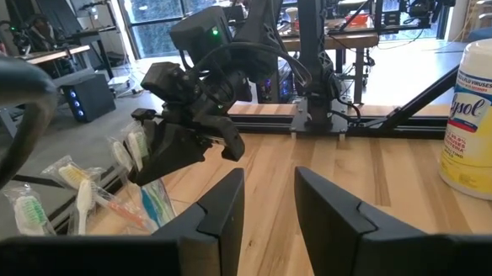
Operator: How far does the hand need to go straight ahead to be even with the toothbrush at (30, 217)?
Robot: approx. 10.6 centimetres
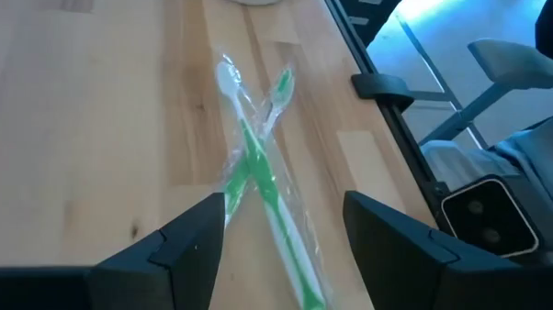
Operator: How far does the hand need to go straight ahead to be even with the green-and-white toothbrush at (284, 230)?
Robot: approx. 5.0 centimetres
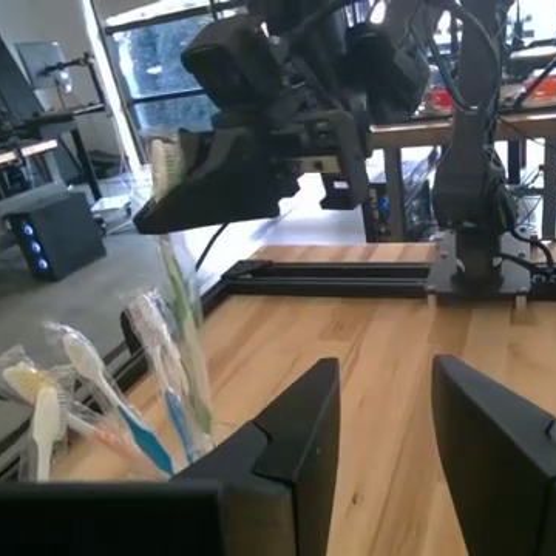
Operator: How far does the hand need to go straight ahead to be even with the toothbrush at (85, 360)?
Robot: approx. 16.5 centimetres
